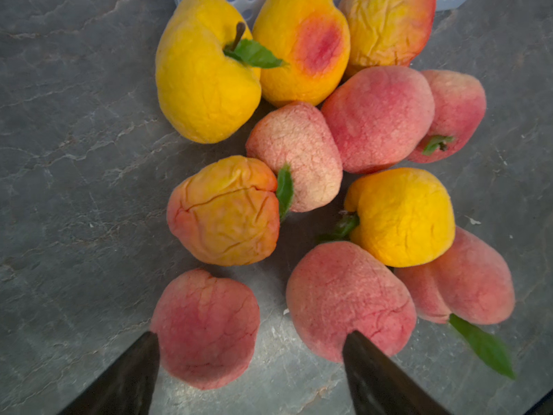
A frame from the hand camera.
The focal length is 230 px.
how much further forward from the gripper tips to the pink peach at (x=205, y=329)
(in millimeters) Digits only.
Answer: 14
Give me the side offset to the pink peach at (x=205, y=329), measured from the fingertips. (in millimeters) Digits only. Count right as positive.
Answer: -22
